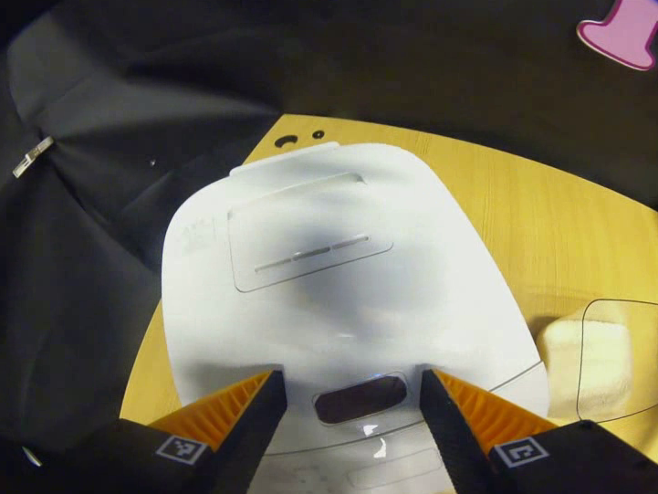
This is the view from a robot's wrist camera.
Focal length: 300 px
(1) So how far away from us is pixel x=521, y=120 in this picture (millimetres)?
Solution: It's roughly 350 mm from the lens.
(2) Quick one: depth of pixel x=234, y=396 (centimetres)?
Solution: Approximately 11.8 cm.
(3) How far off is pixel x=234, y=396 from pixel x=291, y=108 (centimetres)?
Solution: Looks like 57.0 cm.
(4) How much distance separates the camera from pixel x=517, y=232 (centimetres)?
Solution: Estimated at 41.0 cm.
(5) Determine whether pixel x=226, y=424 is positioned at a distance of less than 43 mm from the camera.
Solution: No
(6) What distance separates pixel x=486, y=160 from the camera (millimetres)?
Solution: About 475 mm from the camera.
